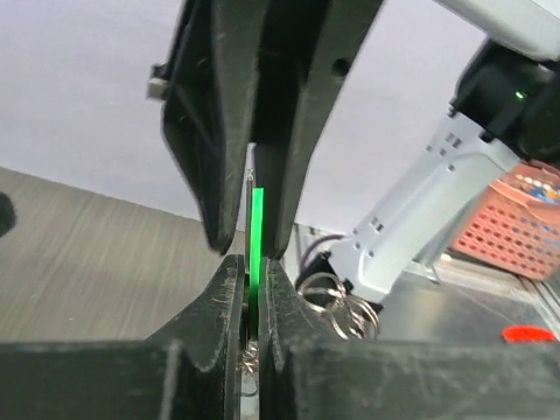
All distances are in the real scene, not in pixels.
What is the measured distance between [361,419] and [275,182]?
0.159m

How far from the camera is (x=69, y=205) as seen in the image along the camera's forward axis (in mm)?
665

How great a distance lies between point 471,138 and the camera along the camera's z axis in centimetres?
40.5

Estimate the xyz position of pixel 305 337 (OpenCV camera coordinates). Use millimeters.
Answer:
(4, 23, 83)

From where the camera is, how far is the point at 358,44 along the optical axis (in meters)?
0.185

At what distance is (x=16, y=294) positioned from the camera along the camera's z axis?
504 millimetres

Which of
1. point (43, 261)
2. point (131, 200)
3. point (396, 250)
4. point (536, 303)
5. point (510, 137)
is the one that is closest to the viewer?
point (510, 137)

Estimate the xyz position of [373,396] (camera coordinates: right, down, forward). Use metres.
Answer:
(0.007, 0.013, 0.033)

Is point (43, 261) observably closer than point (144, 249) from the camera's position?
Yes

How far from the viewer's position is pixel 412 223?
0.433 meters

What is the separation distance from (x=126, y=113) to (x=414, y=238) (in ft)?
1.599

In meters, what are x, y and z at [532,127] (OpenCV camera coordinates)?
(0.201, -0.065, 0.374)

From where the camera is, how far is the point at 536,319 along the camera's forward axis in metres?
0.830

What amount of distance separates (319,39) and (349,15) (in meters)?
0.015

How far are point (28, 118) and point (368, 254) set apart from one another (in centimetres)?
57.8

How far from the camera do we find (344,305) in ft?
1.489

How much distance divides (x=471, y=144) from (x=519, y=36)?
0.094 meters

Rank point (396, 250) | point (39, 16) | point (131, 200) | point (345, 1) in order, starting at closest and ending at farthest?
point (345, 1), point (396, 250), point (39, 16), point (131, 200)

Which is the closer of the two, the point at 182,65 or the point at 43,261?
the point at 182,65

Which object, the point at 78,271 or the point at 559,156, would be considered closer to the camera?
the point at 559,156

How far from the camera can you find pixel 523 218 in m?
0.859

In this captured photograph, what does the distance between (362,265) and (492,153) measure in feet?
0.506

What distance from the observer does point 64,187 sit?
69.9 cm
